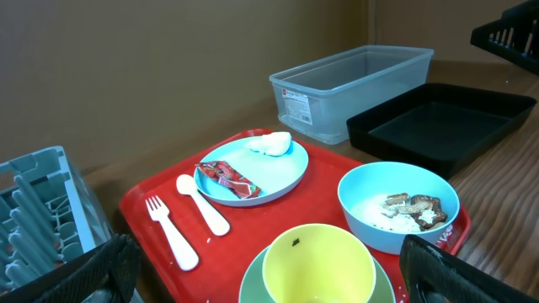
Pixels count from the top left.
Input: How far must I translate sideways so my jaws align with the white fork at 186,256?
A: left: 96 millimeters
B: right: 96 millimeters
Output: A
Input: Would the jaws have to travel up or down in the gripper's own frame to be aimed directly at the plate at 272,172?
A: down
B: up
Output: A
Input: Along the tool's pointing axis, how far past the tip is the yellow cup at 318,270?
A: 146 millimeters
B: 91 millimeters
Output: B
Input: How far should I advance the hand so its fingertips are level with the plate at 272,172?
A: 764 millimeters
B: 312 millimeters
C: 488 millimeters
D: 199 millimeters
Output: B
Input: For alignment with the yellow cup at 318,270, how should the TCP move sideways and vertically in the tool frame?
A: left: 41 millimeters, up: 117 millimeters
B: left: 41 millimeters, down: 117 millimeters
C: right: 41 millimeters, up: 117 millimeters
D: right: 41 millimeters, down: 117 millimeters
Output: D
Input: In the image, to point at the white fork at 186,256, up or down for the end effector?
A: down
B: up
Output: A
